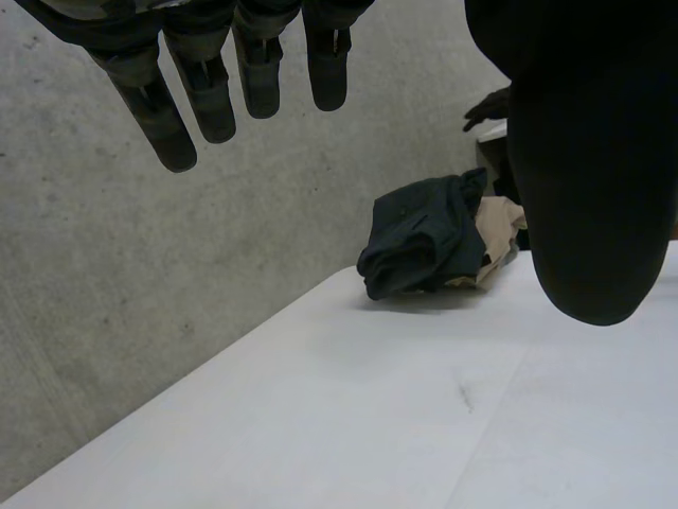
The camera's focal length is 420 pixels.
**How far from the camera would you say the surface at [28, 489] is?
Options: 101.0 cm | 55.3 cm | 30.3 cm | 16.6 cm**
55.3 cm

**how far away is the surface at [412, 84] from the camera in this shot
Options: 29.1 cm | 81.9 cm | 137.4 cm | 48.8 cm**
137.4 cm

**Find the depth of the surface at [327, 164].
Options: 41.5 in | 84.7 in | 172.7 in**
41.5 in

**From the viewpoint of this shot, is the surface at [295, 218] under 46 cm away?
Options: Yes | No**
No

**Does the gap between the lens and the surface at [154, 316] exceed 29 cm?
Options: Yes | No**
Yes

